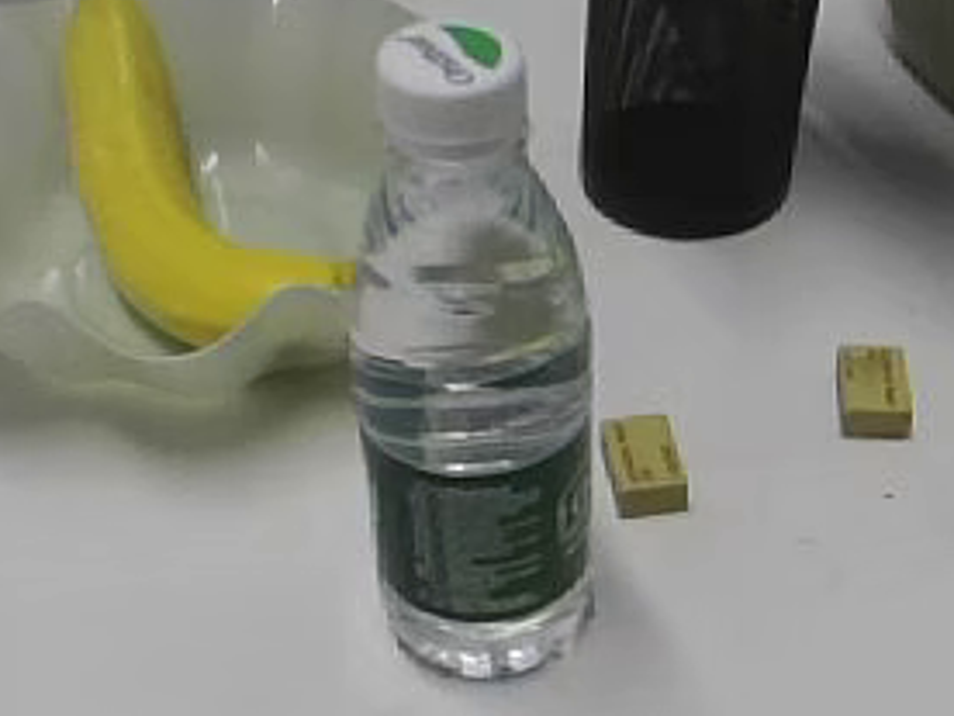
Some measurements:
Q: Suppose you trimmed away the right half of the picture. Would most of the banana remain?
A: yes
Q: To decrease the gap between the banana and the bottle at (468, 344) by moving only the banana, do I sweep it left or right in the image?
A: right
